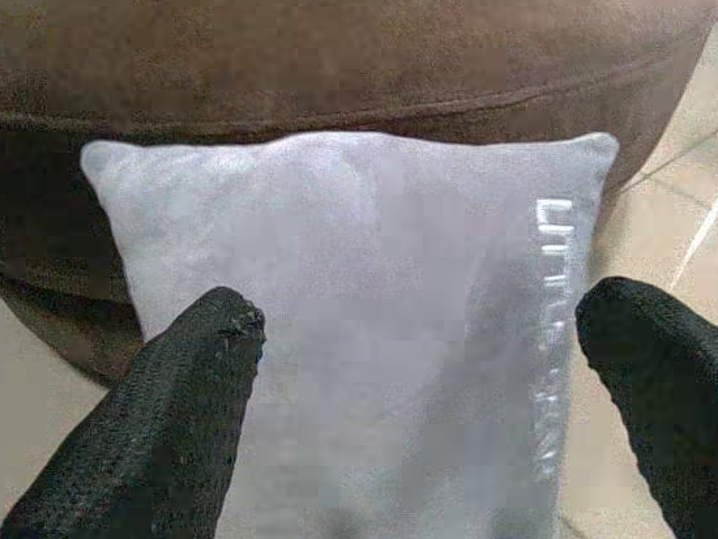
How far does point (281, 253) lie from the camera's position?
0.792ft

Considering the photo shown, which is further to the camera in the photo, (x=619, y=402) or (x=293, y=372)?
(x=293, y=372)

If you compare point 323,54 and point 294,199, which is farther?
point 323,54

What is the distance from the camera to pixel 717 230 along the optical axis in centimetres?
76.2

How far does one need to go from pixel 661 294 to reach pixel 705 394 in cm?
2.2

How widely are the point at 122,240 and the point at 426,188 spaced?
0.150 metres

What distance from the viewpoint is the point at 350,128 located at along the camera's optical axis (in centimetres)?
29.4

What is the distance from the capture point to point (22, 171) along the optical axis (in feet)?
1.014

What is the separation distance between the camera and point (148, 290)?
0.258 metres

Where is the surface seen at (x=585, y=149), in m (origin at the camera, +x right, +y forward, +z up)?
(0.122, 0.281, 0.065)

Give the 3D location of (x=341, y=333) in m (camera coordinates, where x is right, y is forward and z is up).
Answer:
(-0.008, 0.239, -0.029)

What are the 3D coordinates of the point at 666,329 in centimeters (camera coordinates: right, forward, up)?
(4.5, 7.5, -0.9)

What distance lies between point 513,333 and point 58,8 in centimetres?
29.2

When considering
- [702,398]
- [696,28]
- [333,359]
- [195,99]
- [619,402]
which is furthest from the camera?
[696,28]

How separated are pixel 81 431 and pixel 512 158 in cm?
24.3

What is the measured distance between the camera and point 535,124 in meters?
0.336

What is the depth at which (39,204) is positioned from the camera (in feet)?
1.063

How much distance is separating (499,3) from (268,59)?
0.472ft

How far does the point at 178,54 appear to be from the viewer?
0.916 feet

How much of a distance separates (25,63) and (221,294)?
0.848 feet

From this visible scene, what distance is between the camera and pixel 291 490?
251mm

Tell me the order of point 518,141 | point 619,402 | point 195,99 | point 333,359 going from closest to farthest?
1. point 619,402
2. point 333,359
3. point 195,99
4. point 518,141

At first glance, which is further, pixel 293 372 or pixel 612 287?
pixel 293 372
